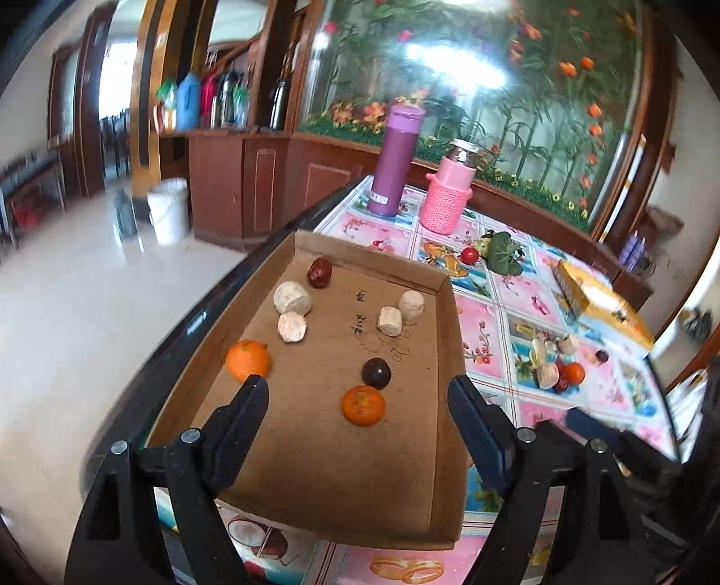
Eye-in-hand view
Input: Tell me the distance between the camera and point column 441, row 222. Measure in centimeters. Digits only.
Output: 49.8
Input: What is the depth value of point column 182, row 211 in centimeters? Digits only.
Output: 146.9
Input: nearer the camera? point column 435, row 370 or point column 442, row 260
Output: point column 435, row 370
Input: How far is point column 351, row 533 from me, looking through this camera in centimeters? Digits only.
Output: 13.9
Input: Tell me the depth offset from point column 335, row 413 to point column 250, row 321. Measure in centimeters. Digits only.
Output: 5.2
